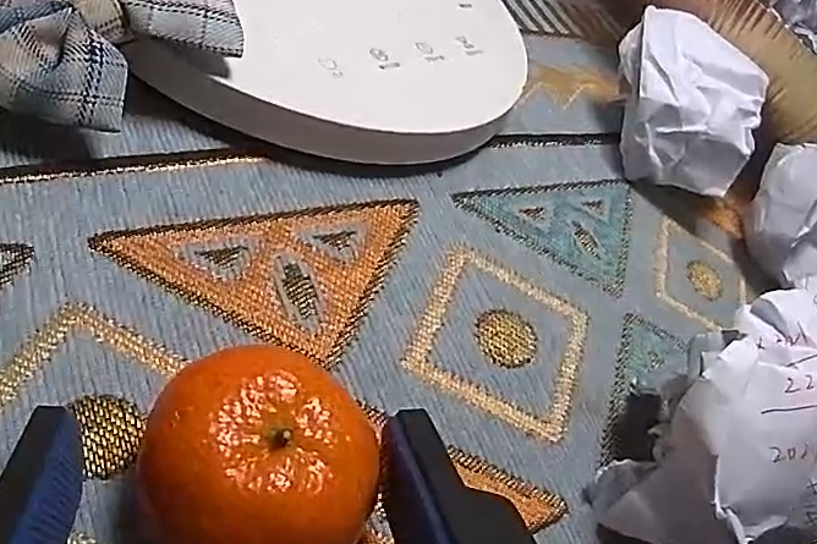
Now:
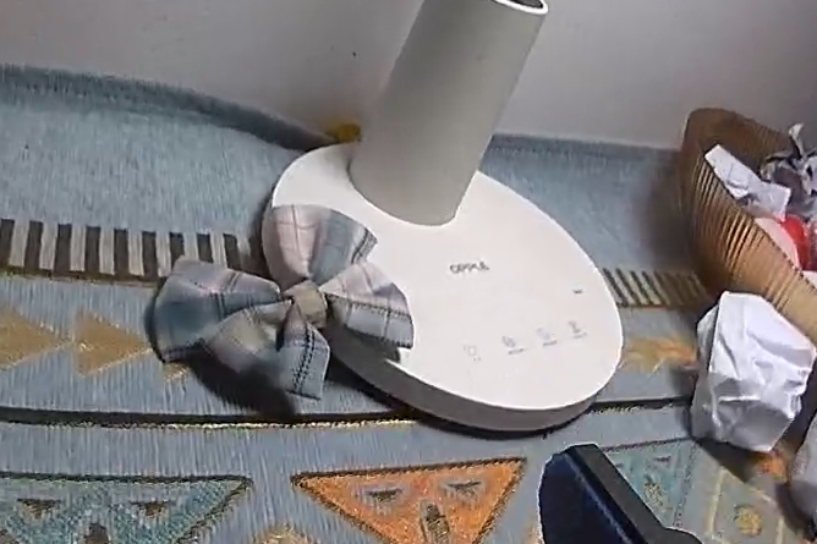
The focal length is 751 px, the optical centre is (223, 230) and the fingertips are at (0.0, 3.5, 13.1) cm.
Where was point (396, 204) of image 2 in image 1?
out of view
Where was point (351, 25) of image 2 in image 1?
out of view
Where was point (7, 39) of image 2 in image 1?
out of view
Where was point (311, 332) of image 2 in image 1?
[99, 43]
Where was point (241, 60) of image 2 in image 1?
out of view
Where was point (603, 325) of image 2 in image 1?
[502, 43]
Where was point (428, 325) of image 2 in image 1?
[268, 34]
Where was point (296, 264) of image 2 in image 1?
out of view
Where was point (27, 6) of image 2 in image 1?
out of view
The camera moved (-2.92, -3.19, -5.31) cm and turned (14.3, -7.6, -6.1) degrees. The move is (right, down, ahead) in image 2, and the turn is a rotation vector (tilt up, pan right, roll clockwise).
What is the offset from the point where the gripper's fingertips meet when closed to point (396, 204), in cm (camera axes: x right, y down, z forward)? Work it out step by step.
Same point in image 1: out of view, so can't triangulate
Depth by eye ≈ 29.7 cm
Right of the camera ≈ 7.0 cm
Down from the camera ≈ -1.0 cm
Offset = (right, down, depth) − fingertips = (7.0, -1.0, 29.7) − (0.0, 3.5, 13.1) = (7.0, -4.5, 16.6) cm
Between the fingers? no
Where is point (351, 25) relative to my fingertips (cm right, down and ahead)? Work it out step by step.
Same point in image 1: out of view, so can't triangulate
Depth by eye ≈ 33.2 cm
Right of the camera ≈ 5.9 cm
Down from the camera ≈ -9.4 cm
Offset = (right, down, depth) − fingertips = (5.9, -9.4, 33.2) − (0.0, 3.5, 13.1) = (5.9, -12.9, 20.1) cm
Between the fingers? no
